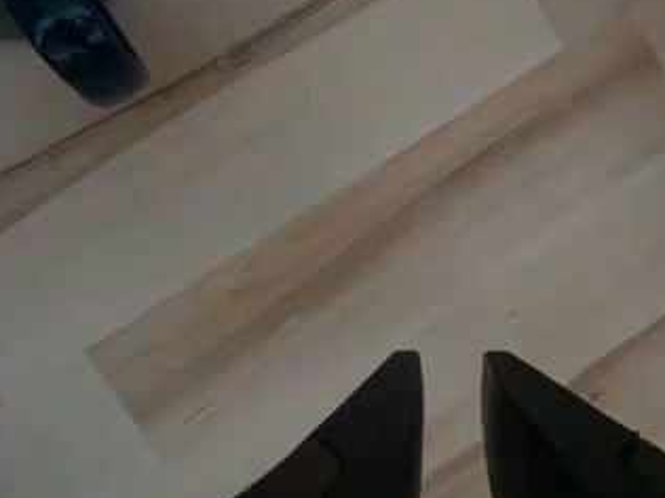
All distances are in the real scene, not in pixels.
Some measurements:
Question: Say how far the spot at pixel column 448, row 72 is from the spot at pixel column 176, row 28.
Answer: 84 millimetres

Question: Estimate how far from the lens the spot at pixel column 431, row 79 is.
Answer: 215 millimetres

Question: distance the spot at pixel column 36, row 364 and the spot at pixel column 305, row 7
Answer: 135 millimetres

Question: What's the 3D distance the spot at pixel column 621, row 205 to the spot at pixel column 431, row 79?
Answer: 75 millimetres

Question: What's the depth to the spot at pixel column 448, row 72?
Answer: 215 millimetres

